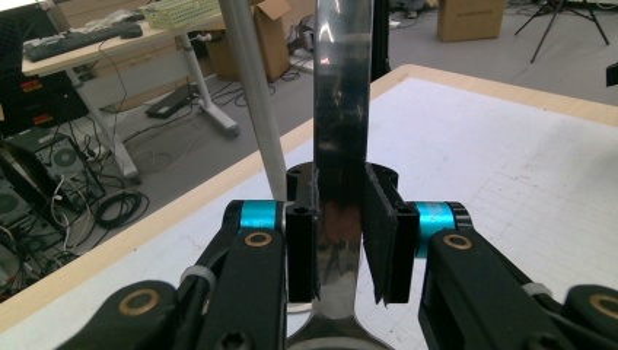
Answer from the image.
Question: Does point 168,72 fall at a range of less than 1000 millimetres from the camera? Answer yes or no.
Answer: No.

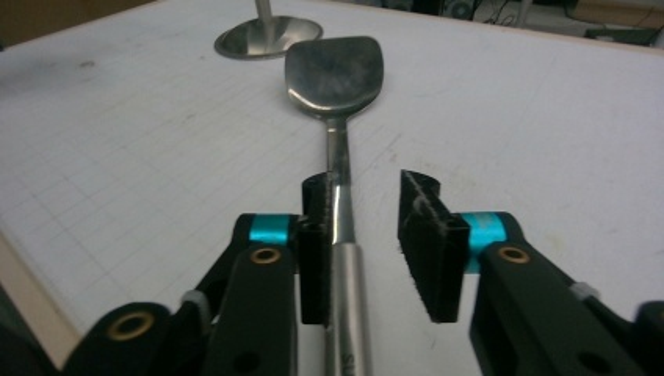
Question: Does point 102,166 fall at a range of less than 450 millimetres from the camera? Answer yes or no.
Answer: Yes.

